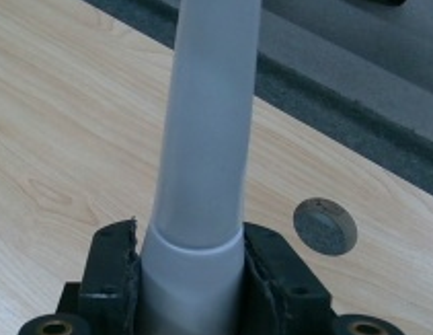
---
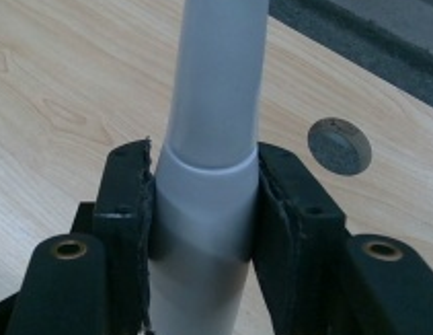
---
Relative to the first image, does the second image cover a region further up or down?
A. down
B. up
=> A
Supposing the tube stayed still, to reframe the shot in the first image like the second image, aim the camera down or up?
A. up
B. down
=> B
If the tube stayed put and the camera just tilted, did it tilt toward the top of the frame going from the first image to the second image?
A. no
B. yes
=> A
